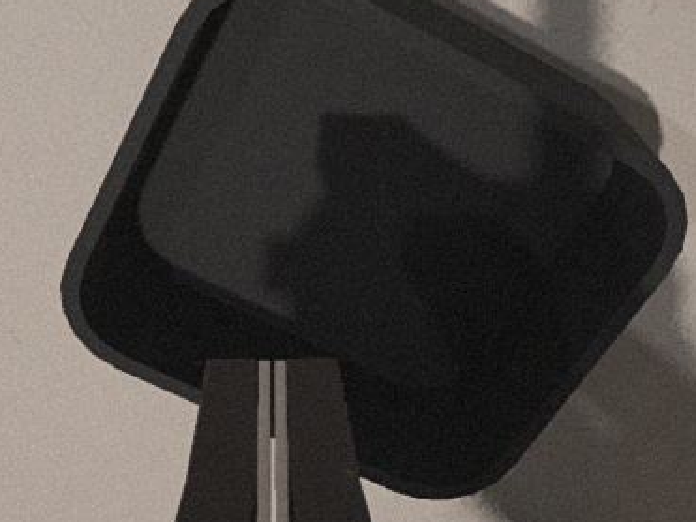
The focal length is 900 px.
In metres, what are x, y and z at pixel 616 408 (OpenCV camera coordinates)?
(0.075, 0.041, 0.262)

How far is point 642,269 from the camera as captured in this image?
0.640ft

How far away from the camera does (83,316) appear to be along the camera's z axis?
0.647 ft

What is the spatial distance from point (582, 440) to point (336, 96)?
12.6 centimetres

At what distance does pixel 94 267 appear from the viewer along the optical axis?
20.7cm

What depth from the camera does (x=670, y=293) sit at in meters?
0.245

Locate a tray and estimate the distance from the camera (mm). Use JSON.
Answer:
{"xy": [372, 214], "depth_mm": 230}

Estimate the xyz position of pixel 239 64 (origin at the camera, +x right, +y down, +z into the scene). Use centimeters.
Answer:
(-2.6, -4.7, 21.2)

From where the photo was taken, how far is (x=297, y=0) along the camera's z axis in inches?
8.06

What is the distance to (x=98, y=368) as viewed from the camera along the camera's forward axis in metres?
0.255

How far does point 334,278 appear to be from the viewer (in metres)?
0.239

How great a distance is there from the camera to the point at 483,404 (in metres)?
0.236
